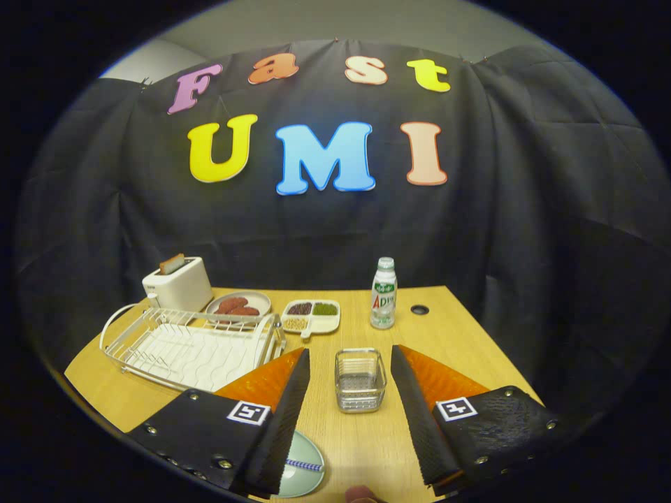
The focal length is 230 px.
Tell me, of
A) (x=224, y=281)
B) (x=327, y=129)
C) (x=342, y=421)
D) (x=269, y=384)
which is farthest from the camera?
(x=224, y=281)

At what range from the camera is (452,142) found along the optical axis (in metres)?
0.691

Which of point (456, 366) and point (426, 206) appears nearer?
point (456, 366)

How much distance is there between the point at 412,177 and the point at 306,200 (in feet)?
1.258

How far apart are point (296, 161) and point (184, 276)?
1.791ft

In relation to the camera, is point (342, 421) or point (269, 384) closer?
point (269, 384)

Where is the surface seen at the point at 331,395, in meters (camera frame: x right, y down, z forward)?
(-0.012, 0.287, 0.326)

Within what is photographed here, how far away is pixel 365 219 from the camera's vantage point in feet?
2.566

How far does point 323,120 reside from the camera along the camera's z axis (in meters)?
0.675

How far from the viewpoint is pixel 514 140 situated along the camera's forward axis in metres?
0.551

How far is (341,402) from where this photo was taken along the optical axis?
269 mm

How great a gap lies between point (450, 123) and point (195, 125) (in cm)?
100.4

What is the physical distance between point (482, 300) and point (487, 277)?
4.60 inches

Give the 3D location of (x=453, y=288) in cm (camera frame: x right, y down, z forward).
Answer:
(49.8, 17.8, 86.2)

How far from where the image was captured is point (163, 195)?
717 mm

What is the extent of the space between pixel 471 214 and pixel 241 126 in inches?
37.26

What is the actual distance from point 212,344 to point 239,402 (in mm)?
490

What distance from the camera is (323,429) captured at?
24.5 cm

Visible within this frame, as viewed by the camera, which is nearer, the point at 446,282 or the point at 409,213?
the point at 409,213

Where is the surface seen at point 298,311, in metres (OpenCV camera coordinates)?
(-0.103, 0.187, 0.605)

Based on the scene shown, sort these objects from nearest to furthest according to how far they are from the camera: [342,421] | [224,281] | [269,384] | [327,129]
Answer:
1. [269,384]
2. [342,421]
3. [327,129]
4. [224,281]

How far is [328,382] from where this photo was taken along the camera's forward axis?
35.9cm

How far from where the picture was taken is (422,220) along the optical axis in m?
0.784
